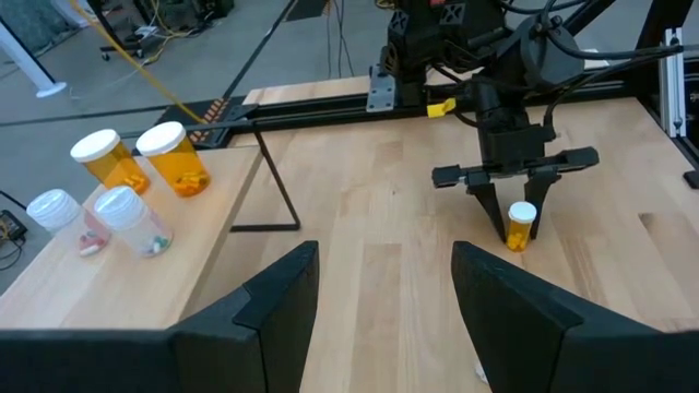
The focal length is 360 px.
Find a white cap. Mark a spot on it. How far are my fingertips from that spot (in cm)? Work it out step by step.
Where the fingertips would meet: pixel (385, 261), depth ≈ 11.0 cm
White cap: pixel (95, 145), depth ≈ 34.8 cm
Ahead = object depth − fingertip depth = 34.8 − 11.0 = 23.8 cm
Right of the fingertips ≈ -26.5 cm
Down from the fingertips ≈ -7.3 cm
Distance = √(ahead² + right² + down²) = √(23.8² + (-26.5)² + (-7.3)²) = 36.4 cm
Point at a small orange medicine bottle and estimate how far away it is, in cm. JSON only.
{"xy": [522, 211], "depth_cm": 38.0}
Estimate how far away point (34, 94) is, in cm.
358.3
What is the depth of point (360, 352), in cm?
36.6
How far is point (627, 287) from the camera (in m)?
0.359
